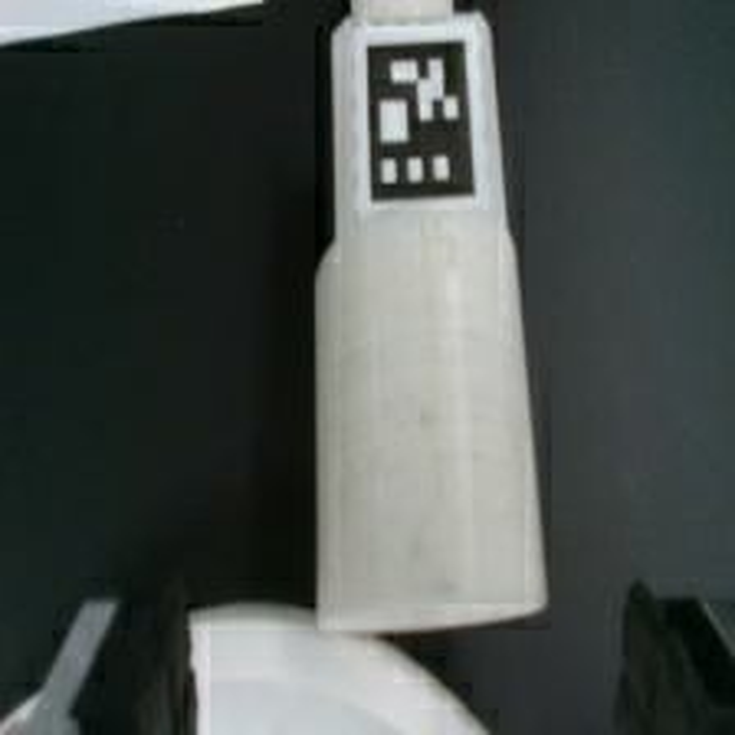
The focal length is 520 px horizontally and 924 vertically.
shallower of the spot at pixel (395, 707) and the spot at pixel (634, 513): The spot at pixel (395, 707)
the spot at pixel (700, 191) depth from viewpoint: 14 centimeters
the spot at pixel (70, 152) distance to camera: 13 centimeters
the spot at pixel (73, 96) z distance from camera: 13 centimeters
the spot at pixel (73, 96) → the spot at pixel (323, 638) length: 10 centimeters
distance camera to the spot at pixel (323, 638): 11 centimeters
depth reading for the spot at pixel (234, 277): 13 centimeters
